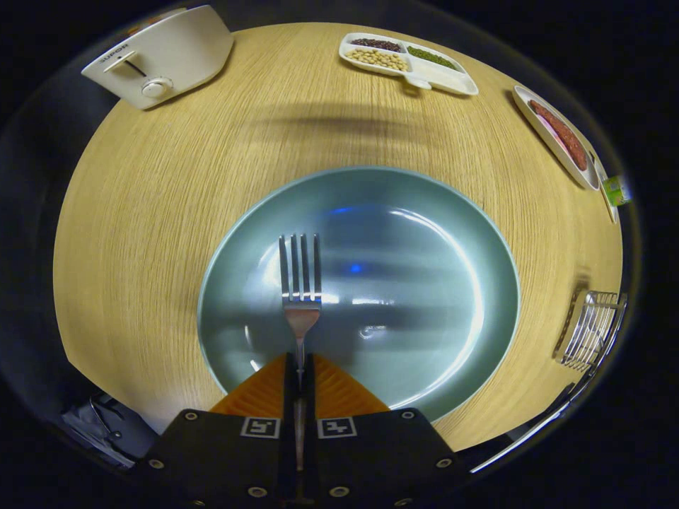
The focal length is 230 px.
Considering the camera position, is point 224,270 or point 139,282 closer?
point 224,270

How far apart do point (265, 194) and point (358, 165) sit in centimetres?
7.2

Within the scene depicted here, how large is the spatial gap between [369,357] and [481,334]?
0.086m

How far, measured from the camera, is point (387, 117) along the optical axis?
165 millimetres

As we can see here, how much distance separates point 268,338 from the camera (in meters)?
0.136

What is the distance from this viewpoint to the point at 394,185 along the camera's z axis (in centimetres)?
12.8

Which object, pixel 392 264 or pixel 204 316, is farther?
pixel 392 264

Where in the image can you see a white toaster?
[160, 56]

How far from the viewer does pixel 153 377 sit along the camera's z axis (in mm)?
141

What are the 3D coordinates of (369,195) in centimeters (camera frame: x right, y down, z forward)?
(1.9, -4.1, 13.7)

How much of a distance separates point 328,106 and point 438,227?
147 mm

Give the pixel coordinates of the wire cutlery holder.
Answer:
[592, 329]

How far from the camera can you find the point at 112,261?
0.145 meters

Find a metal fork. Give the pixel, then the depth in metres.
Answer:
[300, 283], 0.140 metres

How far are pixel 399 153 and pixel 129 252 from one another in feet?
0.831

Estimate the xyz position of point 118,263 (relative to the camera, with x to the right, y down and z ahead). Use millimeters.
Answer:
(-207, 7, 145)

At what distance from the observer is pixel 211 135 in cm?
15.8

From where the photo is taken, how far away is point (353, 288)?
0.471 feet

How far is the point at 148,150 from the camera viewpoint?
15.4 centimetres

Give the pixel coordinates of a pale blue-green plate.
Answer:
(444, 233)

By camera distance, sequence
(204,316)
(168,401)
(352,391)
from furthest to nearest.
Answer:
(168,401), (204,316), (352,391)
